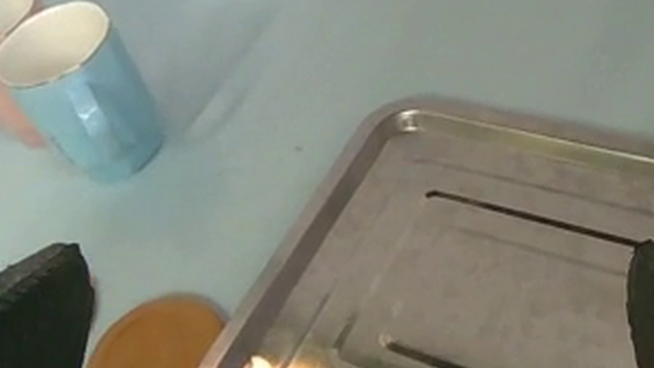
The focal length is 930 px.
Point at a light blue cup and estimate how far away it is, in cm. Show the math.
Position in the image: (65, 67)
Edges: (33, 15), (130, 176)
Apparent size = sqrt((130 - 33)**2 + (176 - 15)**2) = 188 px
Real size ~ 12.9 cm
Distance from the camera = focal length * real size / apparent size = 930 * 12.9 / 188 = 63.8 cm
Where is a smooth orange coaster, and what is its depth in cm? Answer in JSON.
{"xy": [153, 347], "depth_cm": 55.6}
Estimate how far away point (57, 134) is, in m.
0.621
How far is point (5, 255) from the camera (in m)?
0.649
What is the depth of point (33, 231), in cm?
65.9
